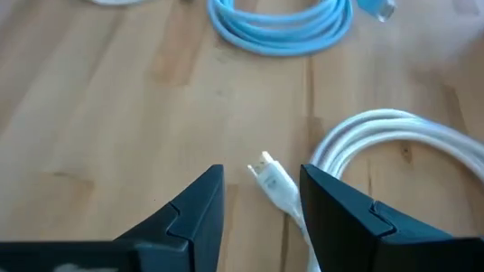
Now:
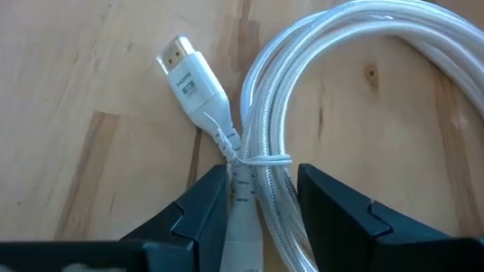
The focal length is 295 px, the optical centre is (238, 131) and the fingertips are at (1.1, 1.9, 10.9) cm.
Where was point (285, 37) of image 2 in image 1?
[340, 130]
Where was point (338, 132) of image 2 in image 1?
[383, 195]
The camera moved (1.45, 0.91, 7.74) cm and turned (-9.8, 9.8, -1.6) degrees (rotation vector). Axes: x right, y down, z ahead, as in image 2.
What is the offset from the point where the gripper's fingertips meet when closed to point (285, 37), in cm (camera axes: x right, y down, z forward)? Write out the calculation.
Match in image 1: (340, 130)
Lens distortion: small
Corrected for the turn = (340, 130) rotated by (9.8, -9.8, 1.6) degrees = (288, 82)
Parallax in y = 82 - 37 = 45 px
Pixels from centre = 82 - 131 = -49 px
Depth = (focal length × move down - pixels from centre × move ahead) / parallax = (295 × 0.91 - (-49) × 7.74) / 45 = (268.45 - (-379.26)) / 45 = 647.71 / 45 = 14.4 cm
Right of the camera = (x - centre x) × depth / focal length = (285 - 238) × 14.4 / 295 = 2.3 cm
Down from the camera = (y - centre y) × depth / focal length = (37 - 131) × 14.4 / 295 = -4.6 cm
Offset = (right, down, depth) - fingertips = (2.3, -4.6, 14.4) - (1.1, 1.9, 10.9) = (1.2, -6.5, 3.5) cm
Between the fingers? no
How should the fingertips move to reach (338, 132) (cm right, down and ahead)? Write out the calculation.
Match in image 1: (383, 195)
Lens distortion: small, but there's too little parallax to triangulate reliably
Estimated depth ≈ 13.8 cm
Right of the camera = (x - centre x) × depth / focal length = (338 - 238) × 13.8 / 295 = 4.7 cm
Down from the camera = (y - centre y) × depth / focal length = (132 - 131) × 13.8 / 295 = 0.0 cm
Offset = (right, down, depth) - fingertips = (4.7, 0.0, 13.8) - (1.1, 1.9, 10.9) = (3.6, -1.9, 2.9) cm
Between the fingers? no
